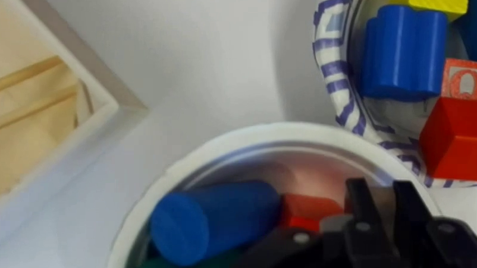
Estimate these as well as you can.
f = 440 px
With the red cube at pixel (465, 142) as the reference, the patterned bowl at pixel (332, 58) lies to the left in the picture.
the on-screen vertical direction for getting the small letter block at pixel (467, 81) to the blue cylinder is down
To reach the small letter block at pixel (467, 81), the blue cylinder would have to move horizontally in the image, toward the right.
